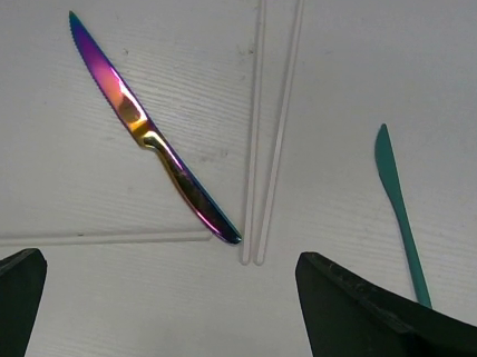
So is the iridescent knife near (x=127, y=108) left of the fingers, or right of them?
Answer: left
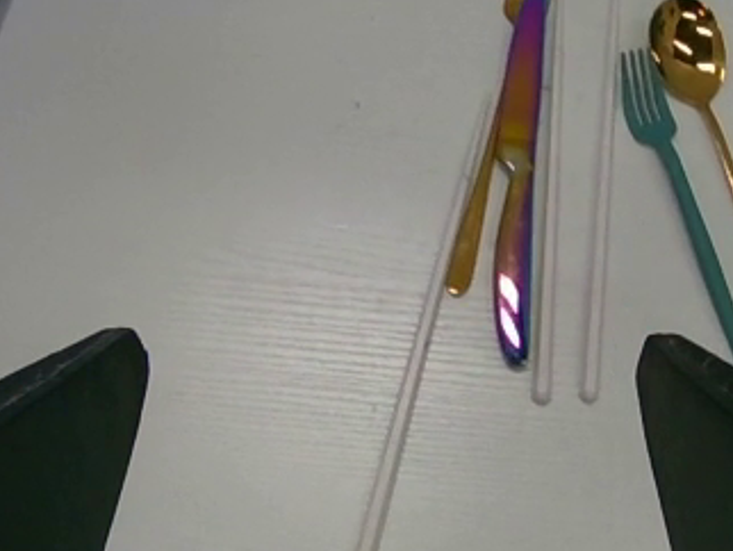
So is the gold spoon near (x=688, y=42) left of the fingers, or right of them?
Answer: right
